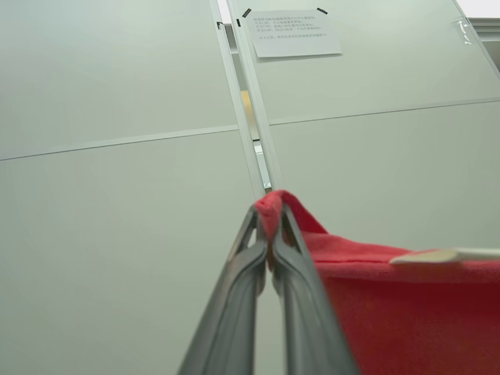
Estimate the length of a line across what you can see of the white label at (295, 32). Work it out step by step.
Physical span ≈ 30.4 cm
Opposite edges: (251, 34), (333, 32)
Span in the image = √((333 − 251)² + (34 − 32)²) = 82 px
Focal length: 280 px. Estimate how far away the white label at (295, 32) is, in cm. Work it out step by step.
Depth = focal length × physical span / span in the image = 280 × 30.4 / 82 = 103.8 cm
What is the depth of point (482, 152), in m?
0.981
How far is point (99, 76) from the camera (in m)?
0.818
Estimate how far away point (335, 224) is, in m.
0.793
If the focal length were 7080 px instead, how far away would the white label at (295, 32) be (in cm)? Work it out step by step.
Depth = focal length × physical span / span in the image = 7080 × 30.4 / 82 = 2624.8 cm
